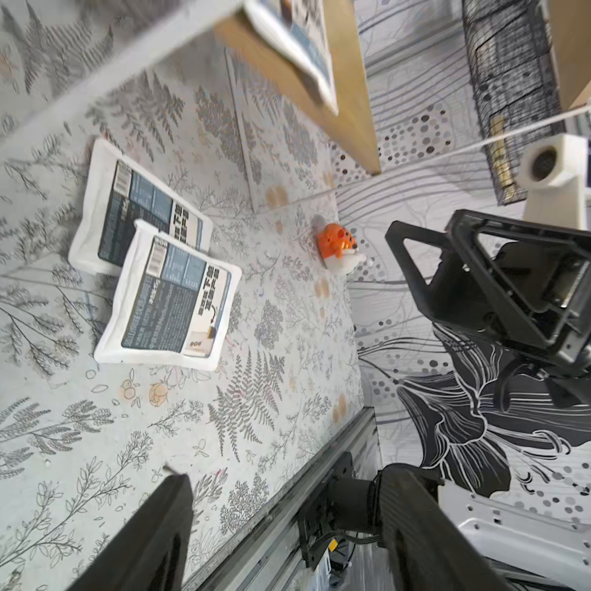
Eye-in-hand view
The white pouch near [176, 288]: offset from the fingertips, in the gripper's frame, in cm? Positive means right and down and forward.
[-8.4, 2.6, 17.9]
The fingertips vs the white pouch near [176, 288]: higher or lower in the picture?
lower
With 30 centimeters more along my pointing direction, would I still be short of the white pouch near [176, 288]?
no
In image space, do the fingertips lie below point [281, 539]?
no
